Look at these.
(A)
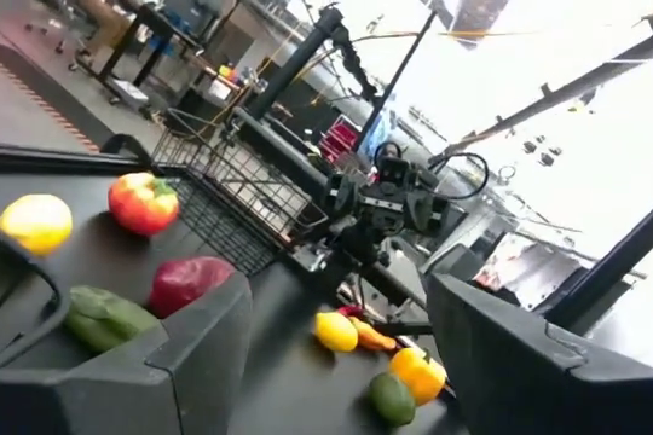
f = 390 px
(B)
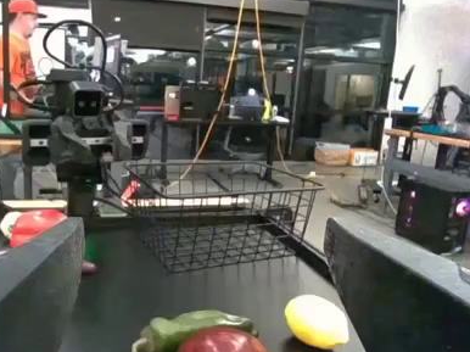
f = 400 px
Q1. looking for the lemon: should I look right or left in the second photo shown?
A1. Right

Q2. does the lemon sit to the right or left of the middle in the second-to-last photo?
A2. Left

